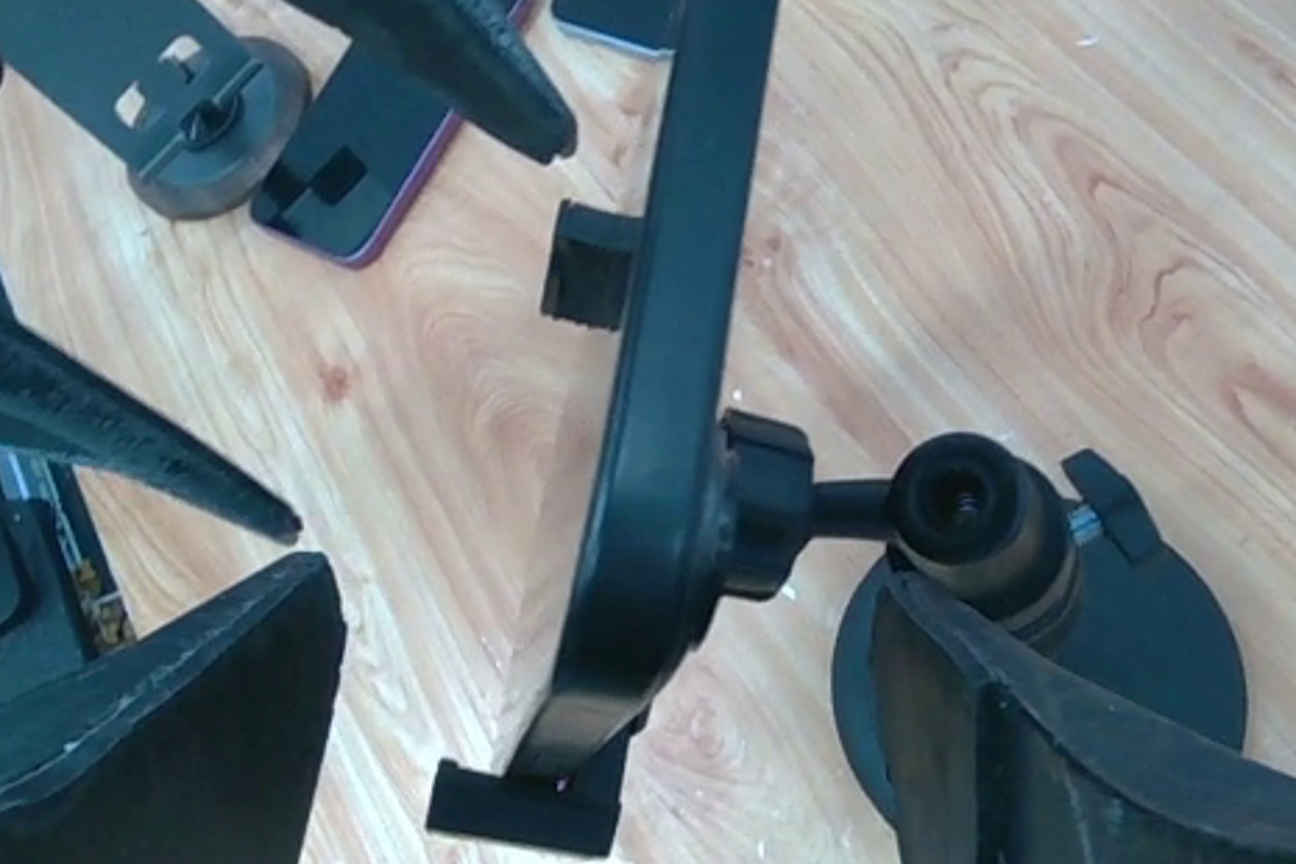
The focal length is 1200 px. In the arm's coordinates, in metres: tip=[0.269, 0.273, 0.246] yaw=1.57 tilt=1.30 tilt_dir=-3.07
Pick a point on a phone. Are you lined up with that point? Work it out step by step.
Phone: at (377, 126)
Going straight down, the gripper lands at: (855, 806)
Offset right in the image ≈ -0.175 m
Offset up in the image ≈ 0.278 m
Image right, in the arm's axes = (cos(yaw), sin(yaw)) = (cos(1.57), sin(1.57)) = (0.001, 1.000)
Image up, in the arm's axes = (-sin(yaw), cos(yaw)) = (-1.000, 0.001)
Move = offset right * image right + offset up * image up = -0.175 * (0.001, 1.000) + 0.278 * (-1.000, 0.001) = (-0.278, -0.175) m
Goal = tip + move = (0.269, 0.273) + (-0.278, -0.175) = (-0.009, 0.098) m
Distance to move = sqrt((-0.278)^2 + (-0.175)^2) = 0.328 m
Lined up (within 0.02 m)? 0.328 >= 0.02, so no
